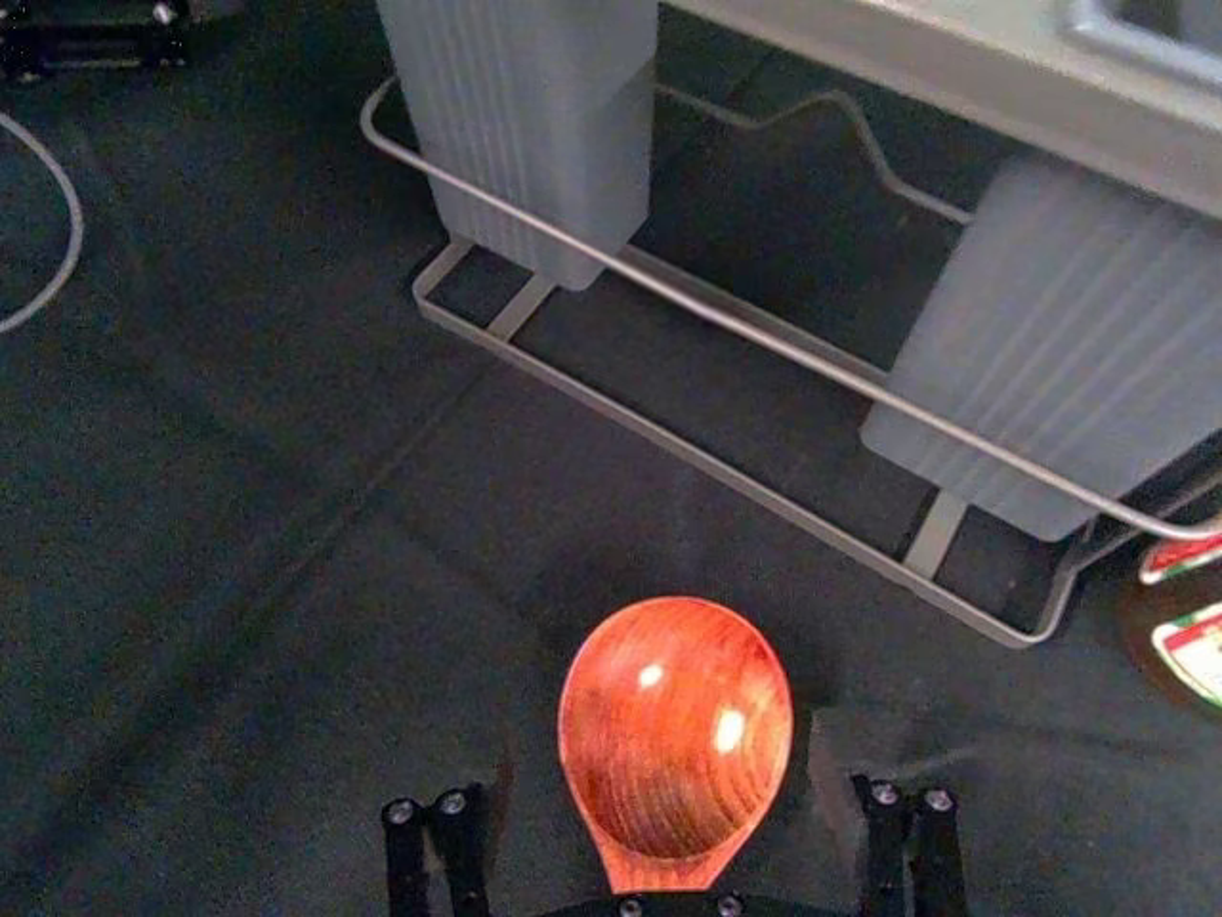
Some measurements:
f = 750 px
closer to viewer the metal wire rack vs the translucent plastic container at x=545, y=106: The translucent plastic container
